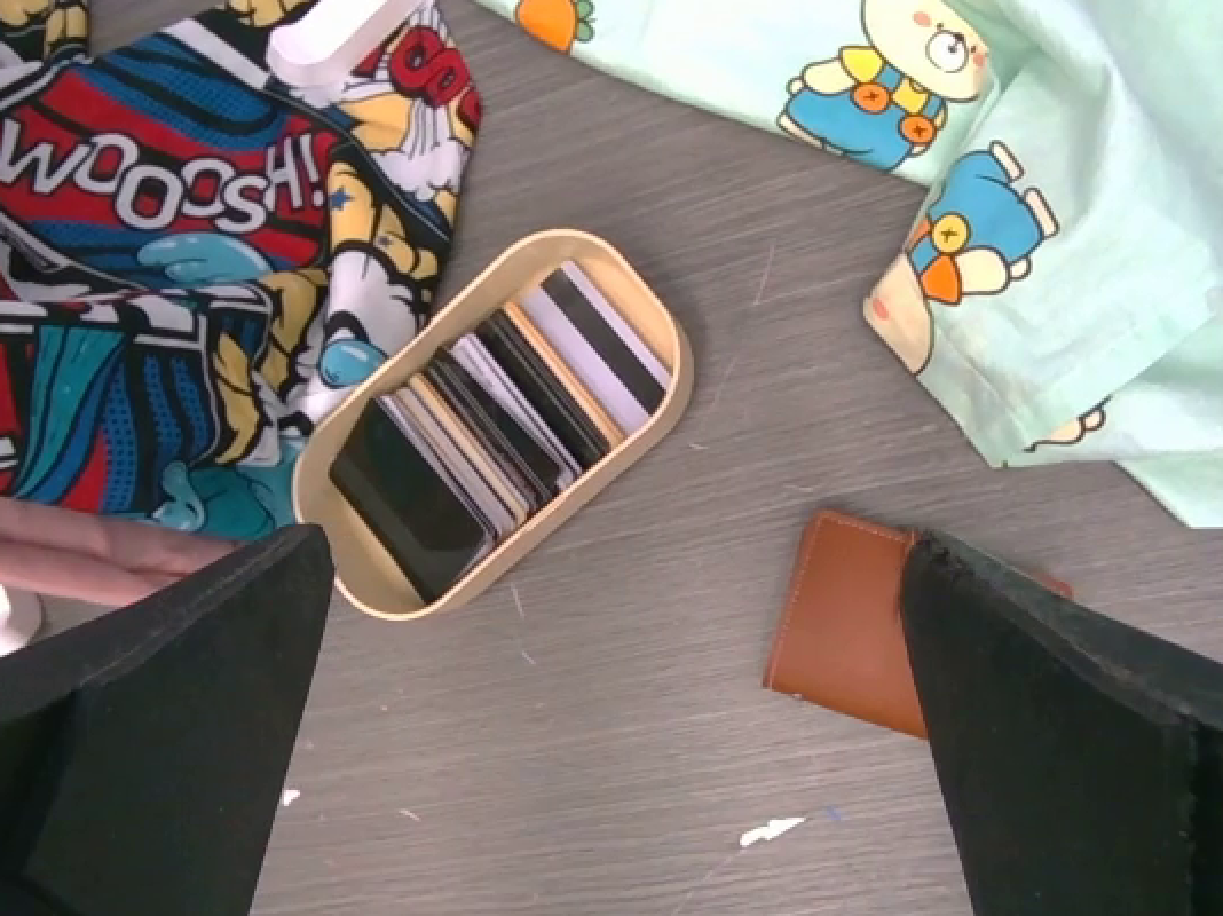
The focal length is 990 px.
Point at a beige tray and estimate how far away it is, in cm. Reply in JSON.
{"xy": [372, 582], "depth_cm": 45.4}
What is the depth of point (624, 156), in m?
0.47
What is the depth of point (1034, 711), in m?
0.10
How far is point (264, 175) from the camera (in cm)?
44.6
